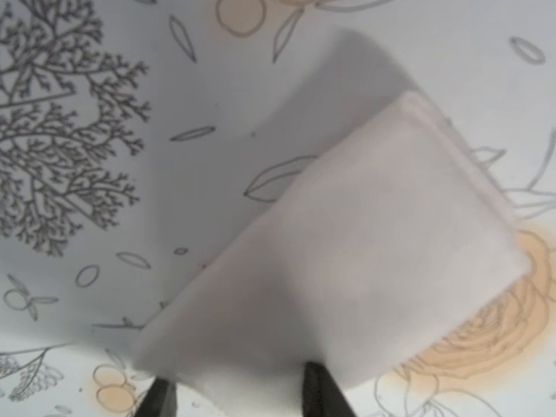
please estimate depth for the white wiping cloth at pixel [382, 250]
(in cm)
8.2 centimeters

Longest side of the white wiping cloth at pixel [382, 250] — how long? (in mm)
83 millimeters

